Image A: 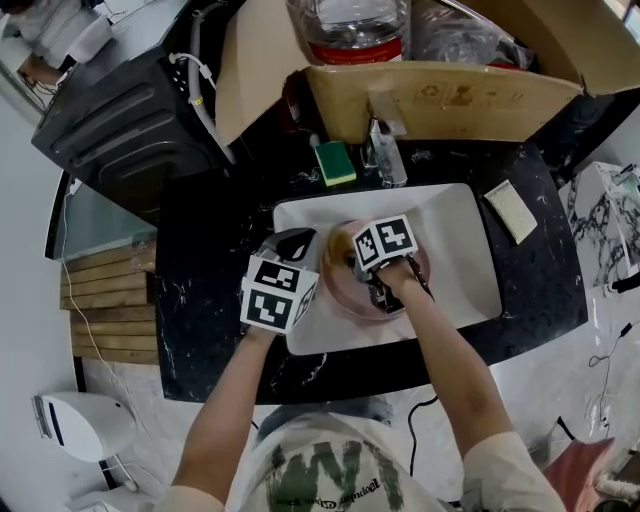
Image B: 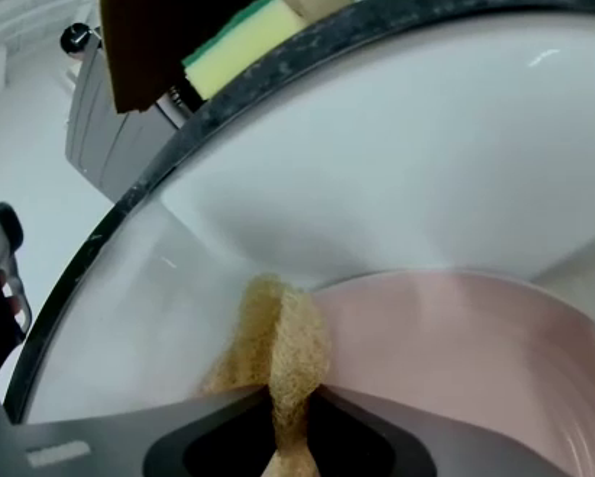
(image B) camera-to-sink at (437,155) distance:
85 millimeters
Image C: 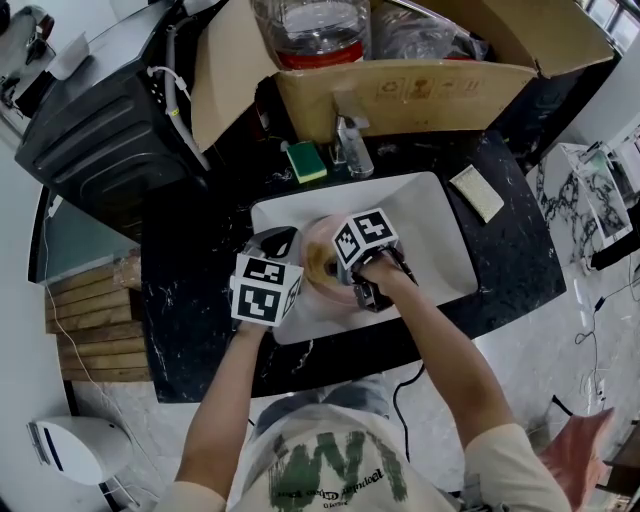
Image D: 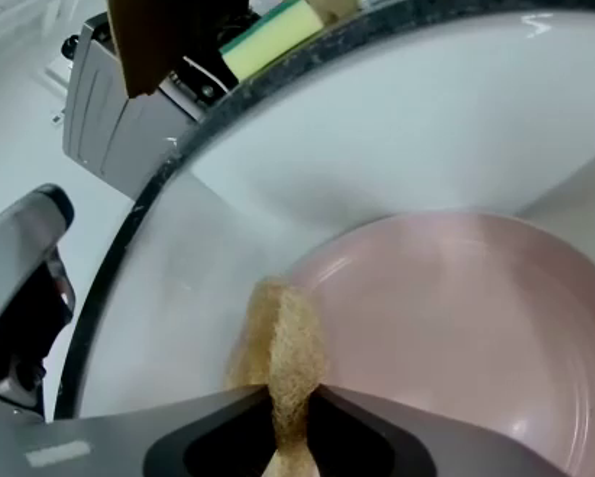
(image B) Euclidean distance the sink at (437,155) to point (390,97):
31 millimeters
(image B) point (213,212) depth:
164 millimeters
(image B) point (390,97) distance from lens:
79 millimeters
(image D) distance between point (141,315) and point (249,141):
164 millimeters
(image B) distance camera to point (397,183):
101 millimeters
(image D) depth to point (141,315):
149 millimeters
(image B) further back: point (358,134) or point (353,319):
Point (353,319)
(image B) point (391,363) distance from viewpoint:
108 millimeters
